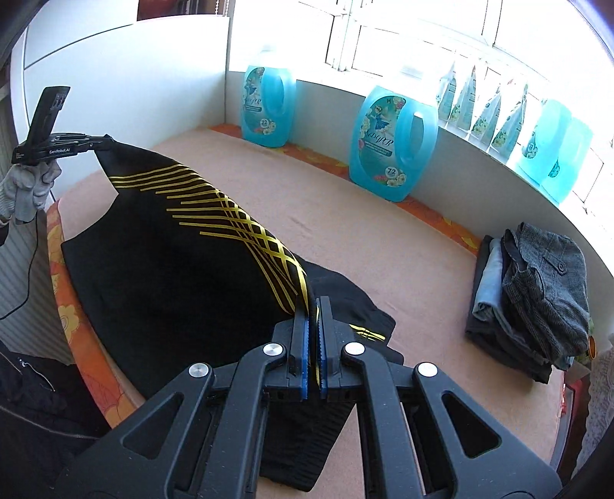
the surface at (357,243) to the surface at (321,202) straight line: 10.9cm
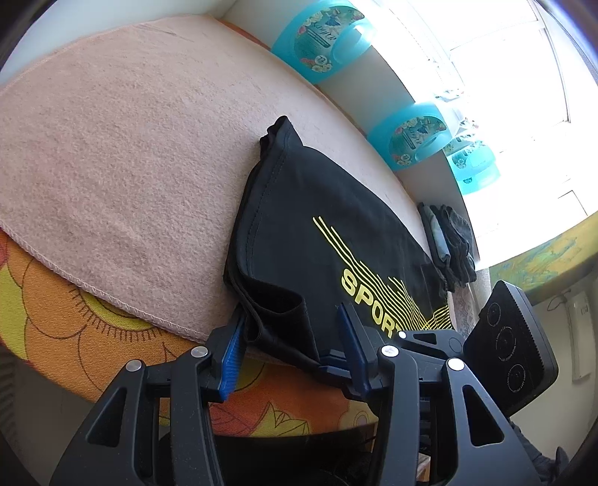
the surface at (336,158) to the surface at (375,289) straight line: 19.7cm
